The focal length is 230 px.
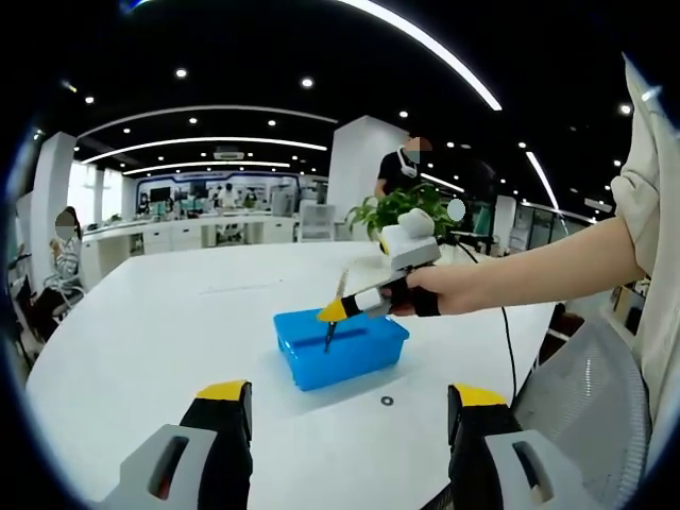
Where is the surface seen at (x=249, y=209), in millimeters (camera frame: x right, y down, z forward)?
(-2395, -1574, 4615)

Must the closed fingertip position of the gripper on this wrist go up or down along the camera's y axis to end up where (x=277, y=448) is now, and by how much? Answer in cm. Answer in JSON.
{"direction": "down", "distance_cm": 10.6}

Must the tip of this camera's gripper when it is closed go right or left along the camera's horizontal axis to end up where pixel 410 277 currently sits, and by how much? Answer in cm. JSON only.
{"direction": "right", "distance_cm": 6.6}

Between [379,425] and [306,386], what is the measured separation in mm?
97

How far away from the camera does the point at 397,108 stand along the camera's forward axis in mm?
2619

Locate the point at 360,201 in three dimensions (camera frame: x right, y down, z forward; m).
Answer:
(0.112, -1.100, 3.087)

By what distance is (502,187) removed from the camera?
440.6 centimetres

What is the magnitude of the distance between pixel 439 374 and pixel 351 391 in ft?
0.443

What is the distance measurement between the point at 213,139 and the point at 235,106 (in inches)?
55.21

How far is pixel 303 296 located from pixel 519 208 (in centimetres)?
644.4

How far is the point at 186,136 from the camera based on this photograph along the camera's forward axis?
9.460ft

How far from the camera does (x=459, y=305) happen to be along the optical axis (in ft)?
0.793

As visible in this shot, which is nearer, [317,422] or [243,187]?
[317,422]

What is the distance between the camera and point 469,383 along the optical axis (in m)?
0.271

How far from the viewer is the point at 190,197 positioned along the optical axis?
3971mm

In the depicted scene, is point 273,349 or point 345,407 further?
point 273,349

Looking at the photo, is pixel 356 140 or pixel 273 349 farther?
pixel 356 140

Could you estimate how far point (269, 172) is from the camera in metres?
4.616

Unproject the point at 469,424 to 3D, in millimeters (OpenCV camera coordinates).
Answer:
(46, 58, 66)

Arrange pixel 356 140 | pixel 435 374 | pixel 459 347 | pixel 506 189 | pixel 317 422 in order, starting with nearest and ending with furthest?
pixel 317 422, pixel 435 374, pixel 459 347, pixel 356 140, pixel 506 189

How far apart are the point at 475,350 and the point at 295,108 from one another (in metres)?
4.023

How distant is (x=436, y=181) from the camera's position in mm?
4396

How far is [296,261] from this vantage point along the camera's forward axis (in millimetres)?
819

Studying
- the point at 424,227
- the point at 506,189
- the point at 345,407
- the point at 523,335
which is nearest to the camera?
the point at 345,407

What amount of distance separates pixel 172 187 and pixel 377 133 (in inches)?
185.57

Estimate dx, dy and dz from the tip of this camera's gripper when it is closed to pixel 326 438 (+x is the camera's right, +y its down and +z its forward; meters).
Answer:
(-0.030, 0.103, 0.068)

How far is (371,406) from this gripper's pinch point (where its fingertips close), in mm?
150
